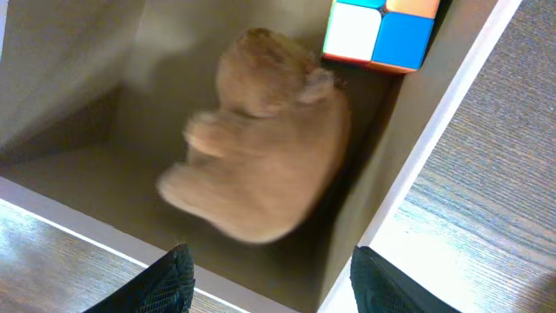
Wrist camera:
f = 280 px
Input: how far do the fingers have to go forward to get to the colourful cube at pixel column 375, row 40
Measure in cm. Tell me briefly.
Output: Something like 8.2 centimetres.
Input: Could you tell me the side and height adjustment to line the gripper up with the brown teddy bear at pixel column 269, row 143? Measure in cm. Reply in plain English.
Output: 0.3 centimetres to the left and 2.0 centimetres up in the gripper's own frame.
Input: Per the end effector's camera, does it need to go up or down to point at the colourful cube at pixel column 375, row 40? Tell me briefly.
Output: Up, in the image.
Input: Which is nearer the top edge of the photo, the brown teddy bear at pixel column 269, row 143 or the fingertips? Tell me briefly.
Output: The brown teddy bear at pixel column 269, row 143 is nearer the top of the photo than the fingertips.
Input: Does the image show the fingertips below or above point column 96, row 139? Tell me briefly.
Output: The fingertips appear below point column 96, row 139 in the image.
